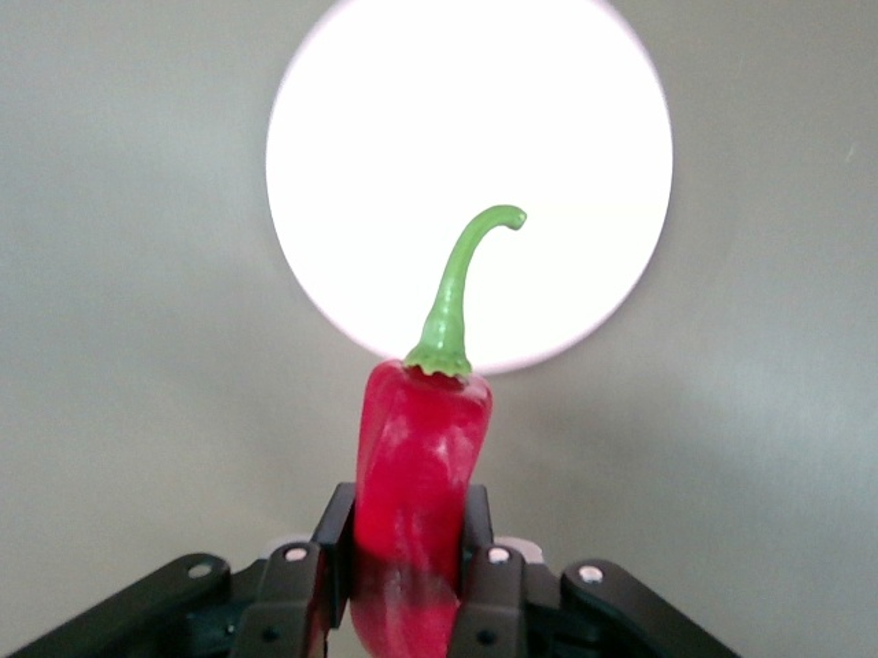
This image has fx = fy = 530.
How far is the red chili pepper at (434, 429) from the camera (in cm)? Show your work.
Physical span ≈ 3.2 cm
Opposite edges: (362, 417), (484, 438)
Span in pixels = sqrt((484 - 362)^2 + (438 - 417)^2) = 124 px
Depth = focal length * physical span / span in pixels = 530 * 3.2 / 124 = 13.7 cm
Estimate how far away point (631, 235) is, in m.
0.263
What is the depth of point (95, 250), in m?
0.300
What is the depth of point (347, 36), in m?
0.264
